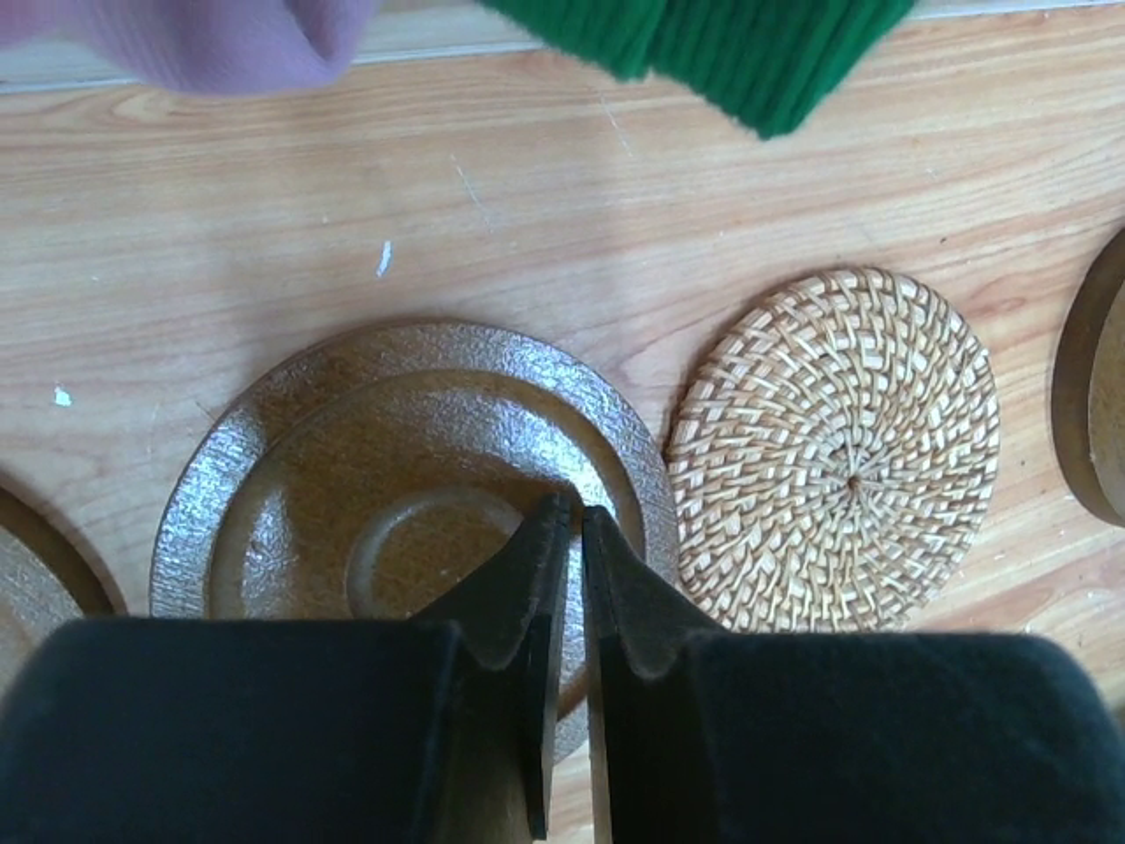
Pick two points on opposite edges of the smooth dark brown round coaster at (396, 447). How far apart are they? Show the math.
Actual span ≈ 9.8 cm
Edge pixels: (181, 477), (661, 462)
Span in the image = √((661 − 181)² + (477 − 462)²) = 480 px
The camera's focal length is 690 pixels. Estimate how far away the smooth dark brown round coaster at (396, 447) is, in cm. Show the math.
Depth = focal length × actual span / span in the image = 690 × 9.8 / 480 = 14.1 cm
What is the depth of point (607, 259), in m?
0.15
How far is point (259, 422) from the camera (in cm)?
13.1
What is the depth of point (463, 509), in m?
0.15
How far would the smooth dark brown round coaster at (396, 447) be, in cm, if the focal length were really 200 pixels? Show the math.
Depth = focal length × actual span / span in the image = 200 × 9.8 / 480 = 4.1 cm
